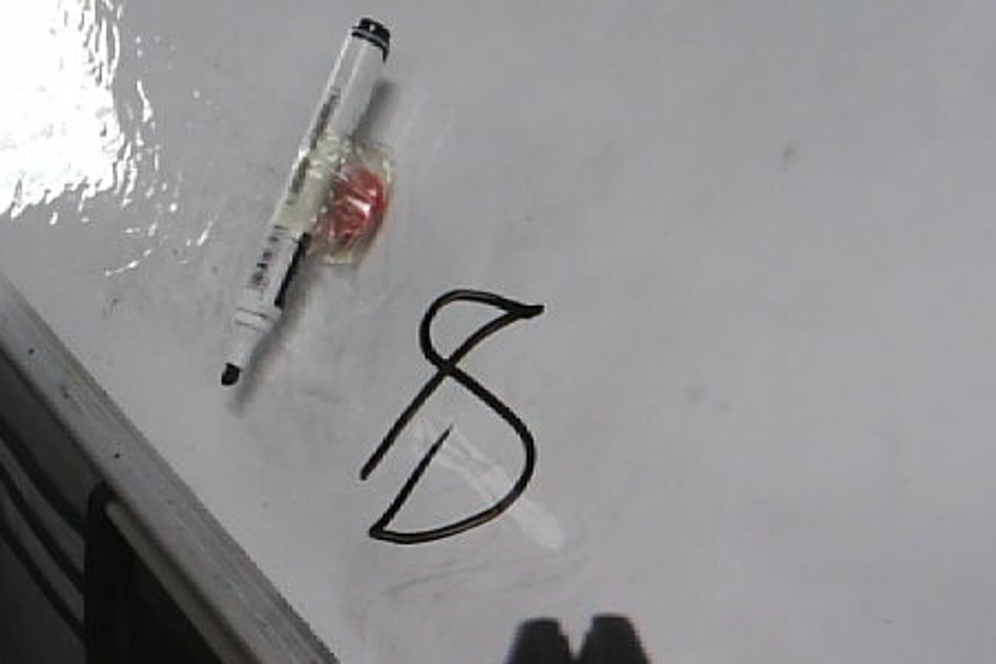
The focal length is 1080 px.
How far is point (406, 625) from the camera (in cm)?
32.4
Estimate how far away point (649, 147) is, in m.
0.345
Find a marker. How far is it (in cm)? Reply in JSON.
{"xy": [366, 47], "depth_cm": 38.2}
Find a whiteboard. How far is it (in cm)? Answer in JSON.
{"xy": [882, 195], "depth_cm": 30.4}
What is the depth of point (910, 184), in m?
0.301
